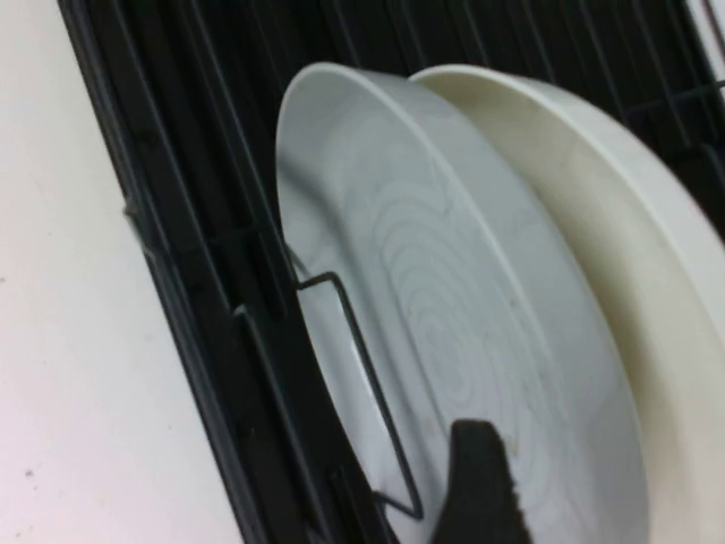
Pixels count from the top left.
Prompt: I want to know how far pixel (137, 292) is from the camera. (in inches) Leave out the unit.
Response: 11.8

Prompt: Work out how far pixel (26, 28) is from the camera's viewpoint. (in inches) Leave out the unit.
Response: 11.5

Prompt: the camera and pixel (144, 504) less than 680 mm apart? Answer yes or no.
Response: yes

